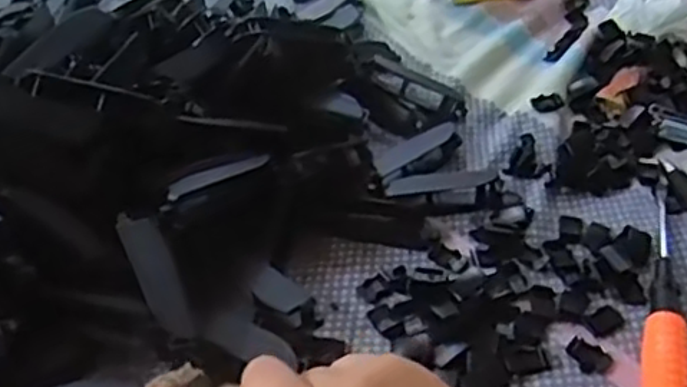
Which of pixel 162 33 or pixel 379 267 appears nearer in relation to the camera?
pixel 379 267

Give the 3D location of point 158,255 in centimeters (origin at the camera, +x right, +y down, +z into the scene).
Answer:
(-8.6, 2.9, 39.1)

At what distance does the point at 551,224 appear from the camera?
46.1cm

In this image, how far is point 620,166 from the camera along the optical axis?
487 mm

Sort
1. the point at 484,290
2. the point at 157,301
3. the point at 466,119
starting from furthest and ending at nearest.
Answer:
the point at 466,119 → the point at 484,290 → the point at 157,301

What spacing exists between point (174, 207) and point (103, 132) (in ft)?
0.176

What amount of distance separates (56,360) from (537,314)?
0.228m

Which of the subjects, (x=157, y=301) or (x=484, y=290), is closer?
(x=157, y=301)

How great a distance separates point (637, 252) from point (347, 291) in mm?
156

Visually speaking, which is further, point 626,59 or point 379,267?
point 626,59

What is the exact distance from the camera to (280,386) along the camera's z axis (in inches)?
11.31

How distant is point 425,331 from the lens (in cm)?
40.9

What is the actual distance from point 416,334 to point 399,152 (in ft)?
0.454

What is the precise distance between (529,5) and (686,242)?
10.30 inches

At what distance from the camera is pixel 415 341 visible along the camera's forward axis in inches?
16.02

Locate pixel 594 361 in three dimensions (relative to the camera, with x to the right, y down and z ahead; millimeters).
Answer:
(120, 80, 394)

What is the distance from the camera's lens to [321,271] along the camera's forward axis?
0.446 metres

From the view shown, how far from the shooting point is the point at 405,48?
59.9 cm

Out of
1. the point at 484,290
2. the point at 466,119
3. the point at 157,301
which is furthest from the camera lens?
the point at 466,119

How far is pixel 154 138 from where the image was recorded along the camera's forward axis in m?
0.444

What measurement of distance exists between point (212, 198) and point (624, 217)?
0.229 metres

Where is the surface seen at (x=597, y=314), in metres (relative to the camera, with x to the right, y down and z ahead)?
(0.128, 0.061, 0.416)

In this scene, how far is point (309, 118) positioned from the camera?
48.4cm
